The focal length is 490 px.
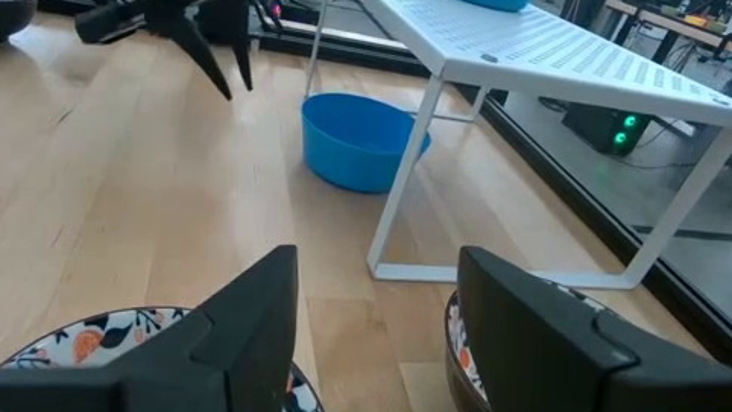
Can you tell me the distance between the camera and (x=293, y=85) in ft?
2.092

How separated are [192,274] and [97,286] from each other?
0.053m

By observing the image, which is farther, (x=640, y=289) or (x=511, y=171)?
(x=511, y=171)

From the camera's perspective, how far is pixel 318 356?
0.268m

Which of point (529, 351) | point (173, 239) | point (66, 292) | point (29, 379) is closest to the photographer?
point (29, 379)

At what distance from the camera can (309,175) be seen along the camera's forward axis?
1.450ft

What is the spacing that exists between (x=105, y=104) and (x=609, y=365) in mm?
498

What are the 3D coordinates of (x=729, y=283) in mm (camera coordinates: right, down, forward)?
(1362, 290, 1956)

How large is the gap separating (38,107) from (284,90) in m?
0.280

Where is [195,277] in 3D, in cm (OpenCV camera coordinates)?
(-10.4, 4.3, 29.1)

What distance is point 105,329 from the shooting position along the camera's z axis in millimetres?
224

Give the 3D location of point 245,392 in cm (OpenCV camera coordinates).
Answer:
(-1.6, 2.5, 6.6)

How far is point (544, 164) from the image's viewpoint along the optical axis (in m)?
0.584

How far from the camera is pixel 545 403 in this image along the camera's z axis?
73 mm

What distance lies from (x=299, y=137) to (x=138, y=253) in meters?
0.247

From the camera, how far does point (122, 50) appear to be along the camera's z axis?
58.9 centimetres

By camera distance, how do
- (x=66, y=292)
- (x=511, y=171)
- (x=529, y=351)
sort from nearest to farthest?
(x=529, y=351) < (x=66, y=292) < (x=511, y=171)

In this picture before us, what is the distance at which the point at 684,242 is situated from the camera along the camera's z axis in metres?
2.167

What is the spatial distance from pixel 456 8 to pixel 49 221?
357mm

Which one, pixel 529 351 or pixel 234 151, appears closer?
pixel 529 351

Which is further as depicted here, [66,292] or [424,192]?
[424,192]

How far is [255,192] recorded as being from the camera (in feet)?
1.269

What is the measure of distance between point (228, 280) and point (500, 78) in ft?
0.660
